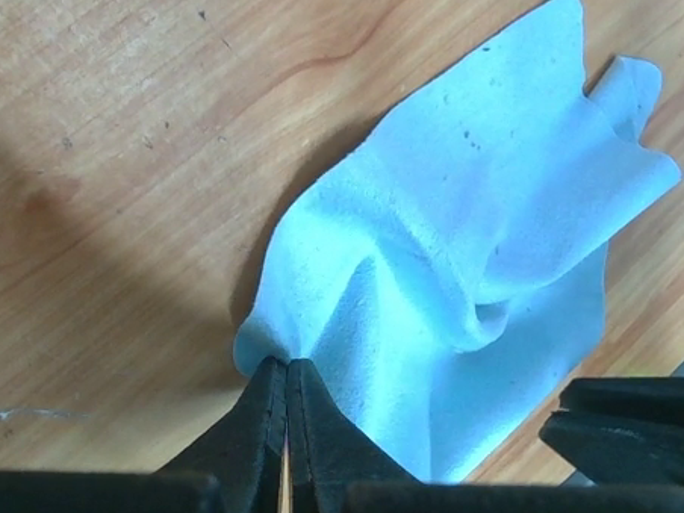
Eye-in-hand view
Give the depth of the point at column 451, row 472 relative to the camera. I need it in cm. It's about 18.0cm away.
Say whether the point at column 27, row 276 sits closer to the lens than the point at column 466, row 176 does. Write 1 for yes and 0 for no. 1
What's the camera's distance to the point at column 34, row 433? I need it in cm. Approximately 11.8cm.
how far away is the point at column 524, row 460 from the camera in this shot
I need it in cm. Looks like 26.5cm.
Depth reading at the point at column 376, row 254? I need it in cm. I'd estimate 14.8cm.
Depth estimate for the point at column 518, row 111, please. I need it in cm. The point at column 518, row 111 sits about 15.8cm away.
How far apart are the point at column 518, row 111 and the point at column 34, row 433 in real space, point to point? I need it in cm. The distance is about 12.7cm.
